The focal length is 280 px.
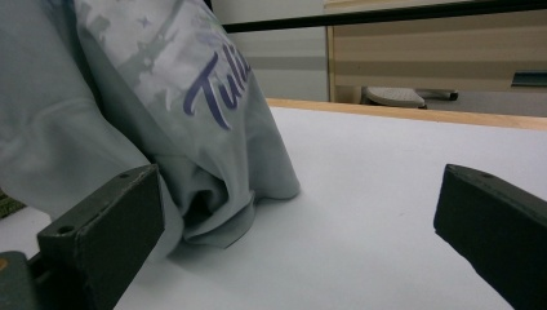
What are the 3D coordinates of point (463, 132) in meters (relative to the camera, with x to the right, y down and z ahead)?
(0.259, -0.032, 0.376)

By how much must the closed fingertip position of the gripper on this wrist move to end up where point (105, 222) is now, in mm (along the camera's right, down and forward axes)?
(-48, 7, -47)

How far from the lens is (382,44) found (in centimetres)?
137.0

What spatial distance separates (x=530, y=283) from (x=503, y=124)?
1.454ft

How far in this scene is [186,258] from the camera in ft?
0.809

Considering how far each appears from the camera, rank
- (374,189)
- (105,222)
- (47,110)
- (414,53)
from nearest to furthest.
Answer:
(105,222)
(47,110)
(374,189)
(414,53)

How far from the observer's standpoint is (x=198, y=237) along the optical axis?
26.1 cm

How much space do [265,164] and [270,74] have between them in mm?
1576

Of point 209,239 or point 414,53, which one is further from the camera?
point 414,53

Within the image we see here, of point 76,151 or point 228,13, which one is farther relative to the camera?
point 228,13

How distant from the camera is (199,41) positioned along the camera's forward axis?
0.195m

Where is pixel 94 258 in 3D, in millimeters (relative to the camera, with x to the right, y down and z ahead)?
(-39, 23, 61)

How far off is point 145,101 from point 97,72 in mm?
46

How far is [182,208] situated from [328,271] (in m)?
0.126

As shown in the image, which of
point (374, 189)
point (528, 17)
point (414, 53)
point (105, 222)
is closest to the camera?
point (105, 222)

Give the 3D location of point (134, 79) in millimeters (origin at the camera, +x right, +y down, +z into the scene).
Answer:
(-89, -49, 180)

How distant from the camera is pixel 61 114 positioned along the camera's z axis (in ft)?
0.563

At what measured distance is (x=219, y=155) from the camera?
0.644 feet

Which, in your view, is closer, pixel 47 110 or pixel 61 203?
pixel 47 110

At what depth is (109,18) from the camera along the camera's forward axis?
180mm

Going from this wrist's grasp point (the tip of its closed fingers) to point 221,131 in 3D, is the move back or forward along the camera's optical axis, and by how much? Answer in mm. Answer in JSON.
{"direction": "forward", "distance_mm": 85}

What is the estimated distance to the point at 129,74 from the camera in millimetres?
179

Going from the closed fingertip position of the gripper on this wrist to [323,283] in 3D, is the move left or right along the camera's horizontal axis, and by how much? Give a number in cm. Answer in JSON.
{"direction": "right", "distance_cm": 2.9}

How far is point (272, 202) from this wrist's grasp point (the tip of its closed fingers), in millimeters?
192

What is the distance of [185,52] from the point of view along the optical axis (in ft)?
0.622

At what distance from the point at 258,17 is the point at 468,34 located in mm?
1032

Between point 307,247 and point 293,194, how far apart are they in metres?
0.069
